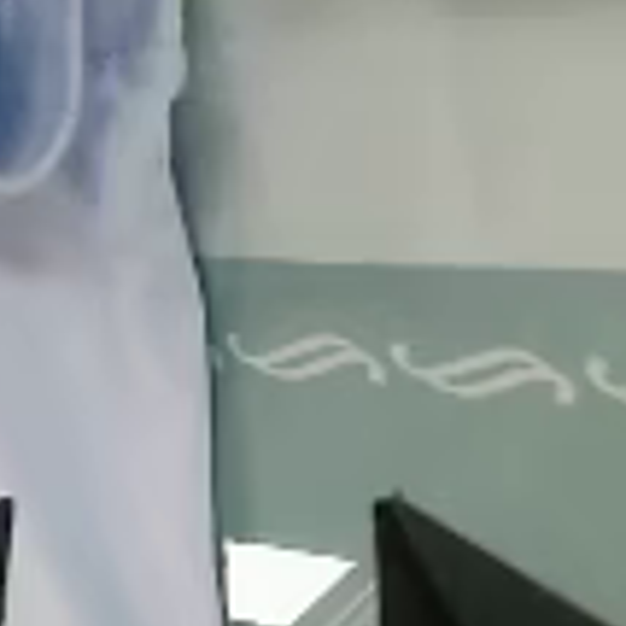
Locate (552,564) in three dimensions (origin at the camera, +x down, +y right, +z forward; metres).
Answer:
(0.042, 0.040, 0.230)

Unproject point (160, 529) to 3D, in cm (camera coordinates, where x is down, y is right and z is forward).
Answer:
(4.5, -3.2, 27.9)

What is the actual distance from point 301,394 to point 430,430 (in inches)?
1.03

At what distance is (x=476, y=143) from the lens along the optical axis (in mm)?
211

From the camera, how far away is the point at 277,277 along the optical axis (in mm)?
241

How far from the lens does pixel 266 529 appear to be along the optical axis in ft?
0.866

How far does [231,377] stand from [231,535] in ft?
0.117

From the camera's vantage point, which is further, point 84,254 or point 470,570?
point 84,254

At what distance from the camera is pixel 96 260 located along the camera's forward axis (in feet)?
0.857

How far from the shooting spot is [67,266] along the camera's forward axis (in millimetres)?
266

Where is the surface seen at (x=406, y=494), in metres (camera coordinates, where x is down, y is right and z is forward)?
(0.032, 0.016, 0.243)

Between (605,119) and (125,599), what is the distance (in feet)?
0.511

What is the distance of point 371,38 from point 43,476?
0.133 meters

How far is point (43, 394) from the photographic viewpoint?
0.936 ft

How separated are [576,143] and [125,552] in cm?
14.0

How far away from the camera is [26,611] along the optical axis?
30.9 centimetres

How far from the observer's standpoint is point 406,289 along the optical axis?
227 millimetres

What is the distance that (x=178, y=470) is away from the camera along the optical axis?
271mm

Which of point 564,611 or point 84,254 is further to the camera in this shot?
point 84,254

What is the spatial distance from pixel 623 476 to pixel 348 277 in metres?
0.055

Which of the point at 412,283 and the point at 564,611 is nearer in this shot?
the point at 564,611
